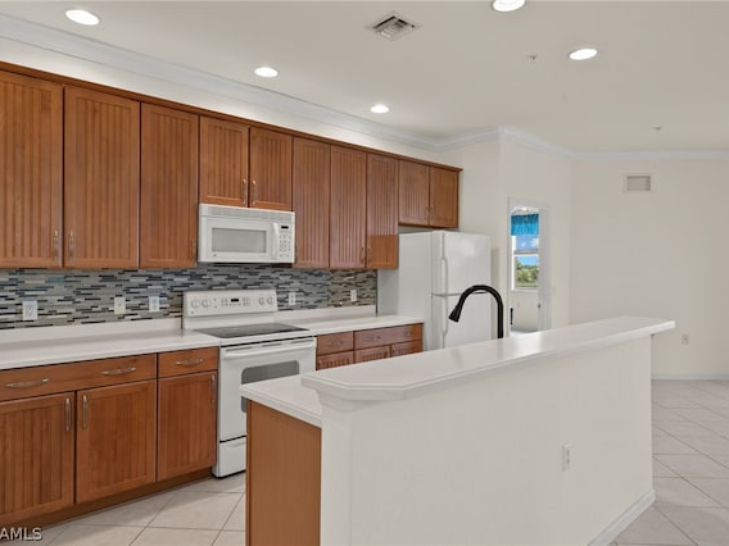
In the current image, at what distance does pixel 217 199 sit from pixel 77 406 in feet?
4.98

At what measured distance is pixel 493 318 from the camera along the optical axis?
187 inches

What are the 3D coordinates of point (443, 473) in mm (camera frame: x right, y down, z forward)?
(239, 609, 1444)

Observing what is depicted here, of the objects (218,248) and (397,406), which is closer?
(397,406)

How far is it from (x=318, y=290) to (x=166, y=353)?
1697 mm

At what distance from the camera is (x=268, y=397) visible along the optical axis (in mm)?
1580

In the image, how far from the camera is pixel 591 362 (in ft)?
7.25

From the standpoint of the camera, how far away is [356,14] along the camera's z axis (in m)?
2.61

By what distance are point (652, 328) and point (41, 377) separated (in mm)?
3086

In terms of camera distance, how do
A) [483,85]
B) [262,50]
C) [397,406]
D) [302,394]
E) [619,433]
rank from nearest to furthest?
[397,406], [302,394], [619,433], [262,50], [483,85]

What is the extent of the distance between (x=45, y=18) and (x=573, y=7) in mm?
2903

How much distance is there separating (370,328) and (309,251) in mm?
787

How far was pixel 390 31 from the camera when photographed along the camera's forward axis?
276cm

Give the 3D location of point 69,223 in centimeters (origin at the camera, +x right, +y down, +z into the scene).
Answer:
(-164, -28, 264)

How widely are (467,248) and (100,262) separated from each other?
2956 mm

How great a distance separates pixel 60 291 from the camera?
286 cm

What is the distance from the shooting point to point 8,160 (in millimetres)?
2433

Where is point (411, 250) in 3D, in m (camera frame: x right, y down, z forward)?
(0.43, -0.21, 4.41)

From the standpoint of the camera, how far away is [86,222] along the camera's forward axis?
271 centimetres

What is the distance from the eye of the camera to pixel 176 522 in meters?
2.50

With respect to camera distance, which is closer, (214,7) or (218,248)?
(214,7)

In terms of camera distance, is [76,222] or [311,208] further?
[311,208]

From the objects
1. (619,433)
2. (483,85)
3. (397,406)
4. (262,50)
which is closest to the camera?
(397,406)
